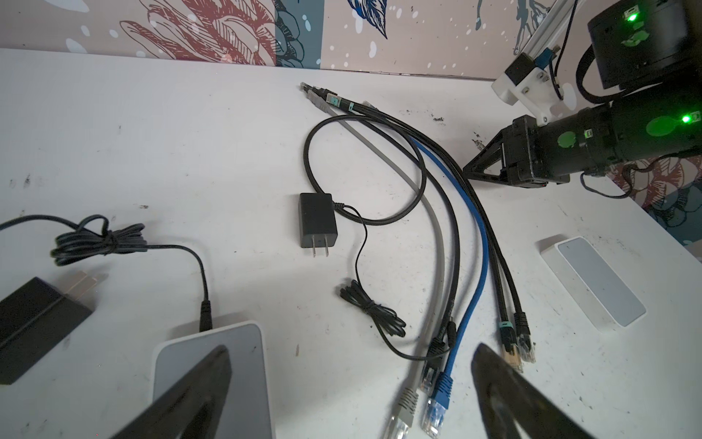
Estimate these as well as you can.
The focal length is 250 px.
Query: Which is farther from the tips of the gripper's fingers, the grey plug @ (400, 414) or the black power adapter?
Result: black power adapter
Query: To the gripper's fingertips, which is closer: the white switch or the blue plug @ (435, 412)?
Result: white switch
